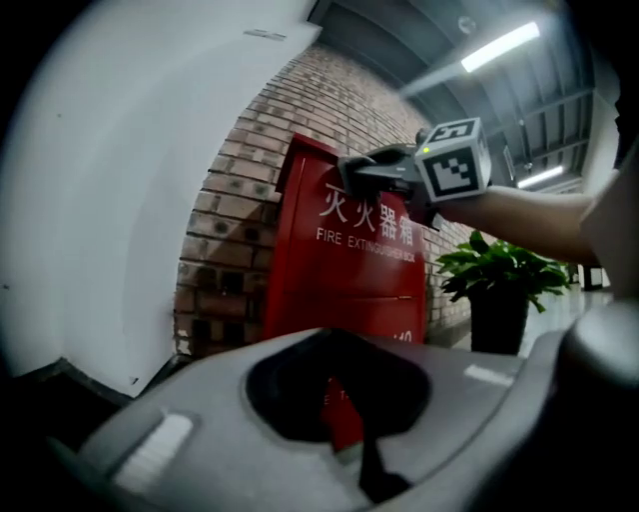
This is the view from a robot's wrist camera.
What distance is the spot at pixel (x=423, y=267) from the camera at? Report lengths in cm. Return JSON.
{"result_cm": 32.0}

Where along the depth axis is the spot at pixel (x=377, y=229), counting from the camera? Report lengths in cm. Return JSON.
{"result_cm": 26.5}

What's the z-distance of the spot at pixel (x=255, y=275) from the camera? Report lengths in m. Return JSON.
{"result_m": 0.347}

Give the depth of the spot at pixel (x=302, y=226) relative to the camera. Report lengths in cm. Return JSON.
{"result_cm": 20.3}

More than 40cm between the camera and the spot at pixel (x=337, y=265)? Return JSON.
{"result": false}

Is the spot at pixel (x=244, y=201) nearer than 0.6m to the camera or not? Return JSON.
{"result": true}

